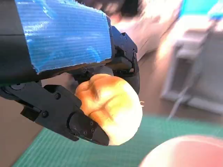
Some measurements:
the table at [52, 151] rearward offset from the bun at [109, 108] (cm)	16
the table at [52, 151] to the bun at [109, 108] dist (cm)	23
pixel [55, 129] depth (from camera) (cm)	8
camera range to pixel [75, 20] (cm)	7
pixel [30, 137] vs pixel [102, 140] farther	pixel [30, 137]
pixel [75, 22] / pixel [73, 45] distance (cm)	1
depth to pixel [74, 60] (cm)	7
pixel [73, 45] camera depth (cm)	7
